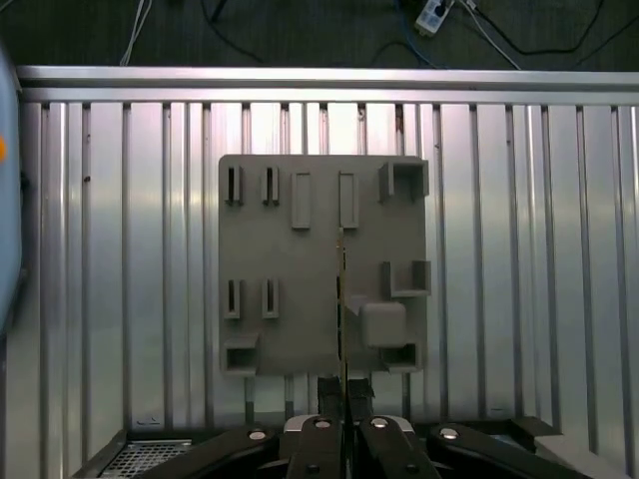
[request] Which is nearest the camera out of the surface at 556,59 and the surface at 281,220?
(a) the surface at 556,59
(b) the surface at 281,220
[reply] (b) the surface at 281,220
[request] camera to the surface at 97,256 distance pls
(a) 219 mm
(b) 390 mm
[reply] (b) 390 mm
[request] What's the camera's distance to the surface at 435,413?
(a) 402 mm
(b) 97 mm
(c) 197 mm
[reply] (a) 402 mm
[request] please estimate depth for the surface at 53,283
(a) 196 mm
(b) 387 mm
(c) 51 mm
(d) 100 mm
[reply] (b) 387 mm
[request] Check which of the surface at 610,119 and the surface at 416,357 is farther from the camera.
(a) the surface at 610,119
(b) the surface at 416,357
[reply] (a) the surface at 610,119
